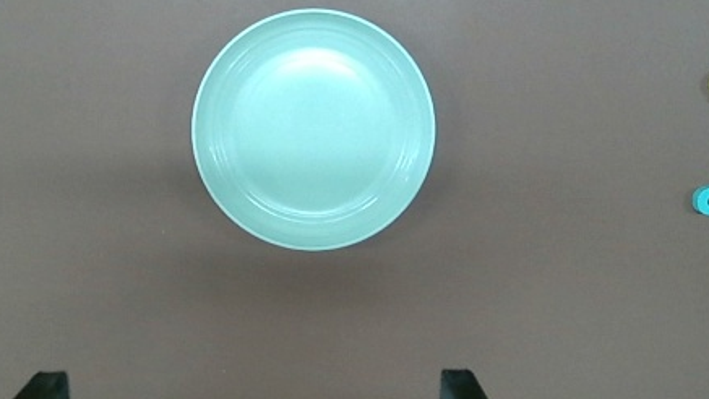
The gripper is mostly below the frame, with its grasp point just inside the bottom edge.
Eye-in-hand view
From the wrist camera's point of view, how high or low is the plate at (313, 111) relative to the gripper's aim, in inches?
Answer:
Up by 2.3 inches.
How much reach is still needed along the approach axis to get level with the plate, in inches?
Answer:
14.6 inches.
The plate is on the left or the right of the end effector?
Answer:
Right.
